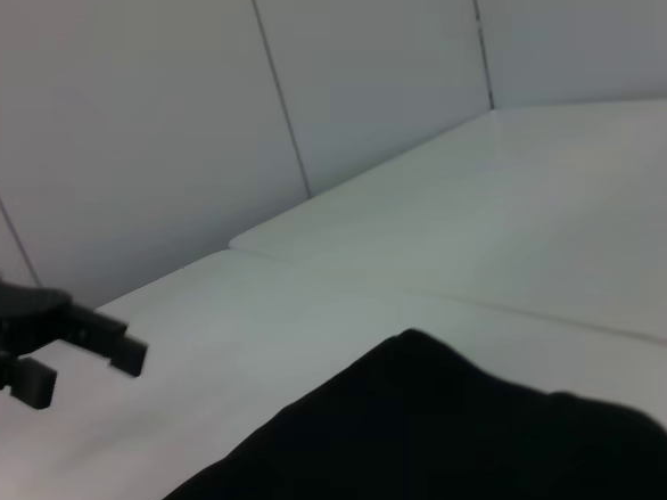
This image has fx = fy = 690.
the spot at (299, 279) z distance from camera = 72.9 cm
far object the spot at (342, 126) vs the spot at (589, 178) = the spot at (342, 126)
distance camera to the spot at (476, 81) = 121.2 cm
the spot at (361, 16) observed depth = 106.9 cm
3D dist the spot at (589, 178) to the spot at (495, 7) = 47.9 cm
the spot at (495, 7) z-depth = 113.6 cm
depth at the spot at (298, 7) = 101.0 cm
